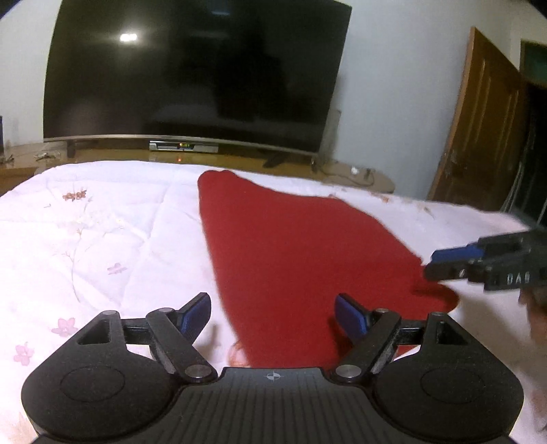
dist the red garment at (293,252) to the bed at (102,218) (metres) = 0.223
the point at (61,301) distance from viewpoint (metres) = 0.137
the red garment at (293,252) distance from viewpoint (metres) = 0.240
